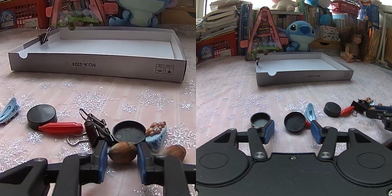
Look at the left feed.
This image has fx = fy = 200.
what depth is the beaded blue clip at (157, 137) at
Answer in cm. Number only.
17.5
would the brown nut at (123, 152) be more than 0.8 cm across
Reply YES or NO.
YES
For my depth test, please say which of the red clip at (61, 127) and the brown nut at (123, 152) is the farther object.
red clip
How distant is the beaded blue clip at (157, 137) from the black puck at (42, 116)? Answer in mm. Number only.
119
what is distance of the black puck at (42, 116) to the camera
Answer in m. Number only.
0.200
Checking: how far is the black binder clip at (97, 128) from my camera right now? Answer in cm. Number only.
18.0
